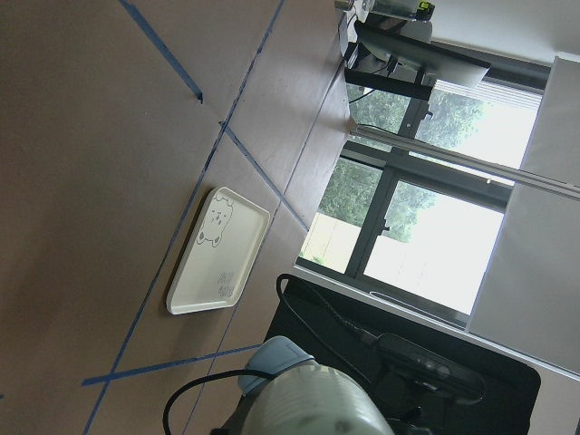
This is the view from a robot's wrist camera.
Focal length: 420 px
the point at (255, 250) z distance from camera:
38 inches
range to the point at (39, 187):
15 inches
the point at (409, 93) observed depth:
48 inches
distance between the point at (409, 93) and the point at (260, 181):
24 inches
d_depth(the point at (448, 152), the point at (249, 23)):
30 inches
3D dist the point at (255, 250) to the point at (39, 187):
24 inches
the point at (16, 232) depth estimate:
14 inches
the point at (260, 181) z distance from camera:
34 inches
